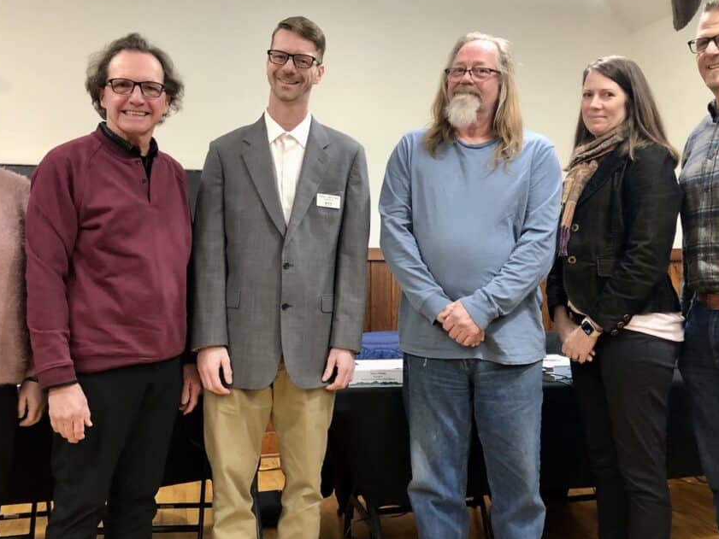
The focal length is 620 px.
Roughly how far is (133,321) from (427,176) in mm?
953

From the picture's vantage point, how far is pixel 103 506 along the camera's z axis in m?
1.62

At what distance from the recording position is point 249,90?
4.53 meters

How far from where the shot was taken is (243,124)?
456cm

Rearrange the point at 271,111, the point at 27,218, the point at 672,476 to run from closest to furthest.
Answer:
the point at 27,218
the point at 271,111
the point at 672,476

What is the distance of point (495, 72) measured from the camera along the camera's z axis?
1894 millimetres

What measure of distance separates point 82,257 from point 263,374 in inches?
23.3

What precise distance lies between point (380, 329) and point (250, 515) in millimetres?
2737

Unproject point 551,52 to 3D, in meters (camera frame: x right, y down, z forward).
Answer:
(1.59, -1.81, 5.20)

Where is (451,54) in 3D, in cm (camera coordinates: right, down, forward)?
(29, -68, 197)

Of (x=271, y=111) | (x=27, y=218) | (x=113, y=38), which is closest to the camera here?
(x=27, y=218)

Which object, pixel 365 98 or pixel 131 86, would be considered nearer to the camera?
pixel 131 86

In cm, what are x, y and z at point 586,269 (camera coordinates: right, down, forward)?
(72, 0, 199)

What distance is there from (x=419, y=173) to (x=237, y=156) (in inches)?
22.1

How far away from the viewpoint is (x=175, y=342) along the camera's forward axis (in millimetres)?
1712

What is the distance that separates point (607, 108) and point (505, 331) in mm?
821

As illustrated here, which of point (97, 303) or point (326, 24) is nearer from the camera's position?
point (97, 303)

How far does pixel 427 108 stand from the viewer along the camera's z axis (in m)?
4.96

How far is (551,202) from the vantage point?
1.90 m

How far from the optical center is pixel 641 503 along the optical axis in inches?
76.1

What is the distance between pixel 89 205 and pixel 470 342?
1.10m

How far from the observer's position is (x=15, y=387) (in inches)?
64.7

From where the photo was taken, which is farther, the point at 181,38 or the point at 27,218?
the point at 181,38
